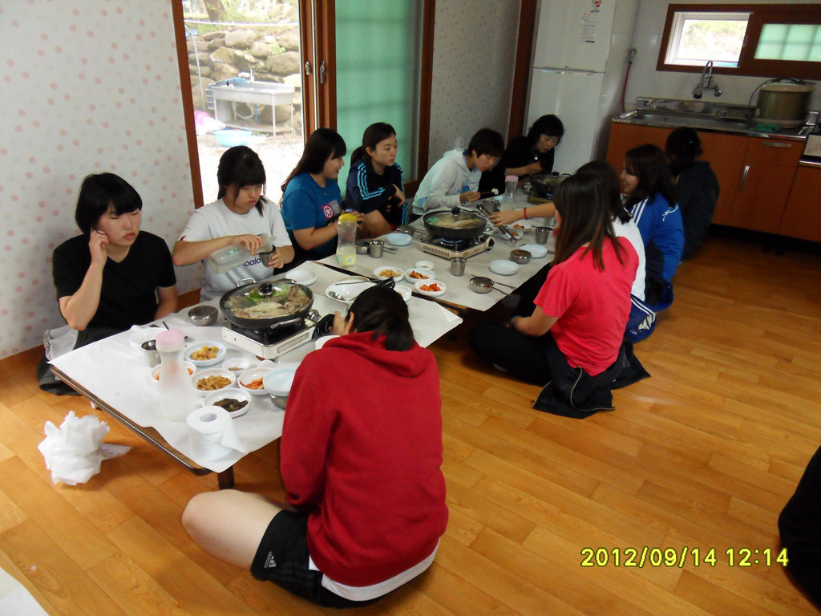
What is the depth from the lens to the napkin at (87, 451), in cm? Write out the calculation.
Opposite edges: (46, 467), (106, 422)
Actual span across the view ≈ 23.4 cm
Apparent span = √((106 - 46)² + (467 - 422)²) = 75 px
Focal length ≈ 570 px
Depth = focal length × actual span / apparent span = 570 × 23.4 / 75 = 177.8 cm
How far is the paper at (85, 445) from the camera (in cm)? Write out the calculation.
Opposite edges: (46, 468), (106, 423)
Actual span across the view ≈ 23.5 cm
Apparent span = √((106 - 46)² + (468 - 423)²) = 75 px
Depth = focal length × actual span / apparent span = 570 × 23.5 / 75 = 178.6 cm
